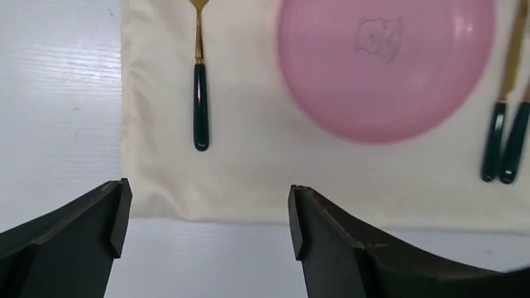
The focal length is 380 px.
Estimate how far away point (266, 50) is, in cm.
35.6
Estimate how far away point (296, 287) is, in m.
0.411
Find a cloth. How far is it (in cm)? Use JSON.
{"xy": [421, 183], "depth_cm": 38.7}
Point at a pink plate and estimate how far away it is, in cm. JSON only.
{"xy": [388, 17], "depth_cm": 35.2}
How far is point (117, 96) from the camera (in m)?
0.364
